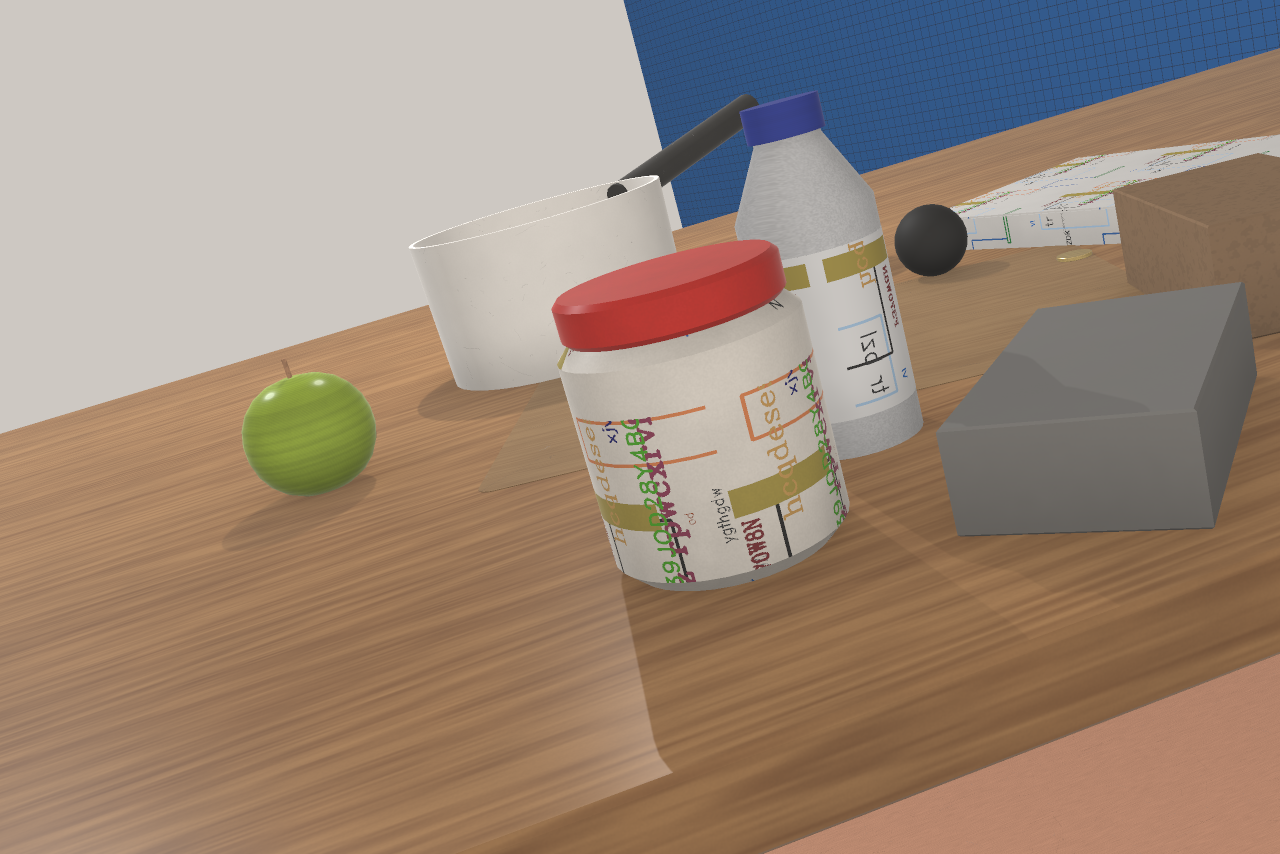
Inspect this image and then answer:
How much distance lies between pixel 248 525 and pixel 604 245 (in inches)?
10.49

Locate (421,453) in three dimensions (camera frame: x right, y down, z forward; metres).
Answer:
(-0.118, 0.014, 0.659)

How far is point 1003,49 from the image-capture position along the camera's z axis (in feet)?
13.527

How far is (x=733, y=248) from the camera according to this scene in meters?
0.397

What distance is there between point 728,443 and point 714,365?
2.4cm

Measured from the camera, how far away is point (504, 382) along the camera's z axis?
2.488 ft

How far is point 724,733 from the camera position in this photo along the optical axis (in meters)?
0.300

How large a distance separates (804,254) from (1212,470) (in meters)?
0.164

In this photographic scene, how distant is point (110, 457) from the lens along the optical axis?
2.972ft

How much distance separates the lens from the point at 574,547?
45.5 cm

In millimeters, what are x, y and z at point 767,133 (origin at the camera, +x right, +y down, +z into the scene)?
(47, -107, 447)

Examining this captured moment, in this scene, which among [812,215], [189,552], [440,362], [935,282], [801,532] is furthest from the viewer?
[440,362]

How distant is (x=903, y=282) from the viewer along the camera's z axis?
2.439ft

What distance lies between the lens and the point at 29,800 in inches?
14.62

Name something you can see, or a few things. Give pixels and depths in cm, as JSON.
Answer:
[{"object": "coin", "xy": [1074, 255], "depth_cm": 68.0}, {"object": "bottle", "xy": [832, 271], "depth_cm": 44.7}]

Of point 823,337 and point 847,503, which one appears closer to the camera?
point 847,503

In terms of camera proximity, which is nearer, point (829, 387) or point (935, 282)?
point (829, 387)

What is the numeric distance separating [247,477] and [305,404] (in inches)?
5.47
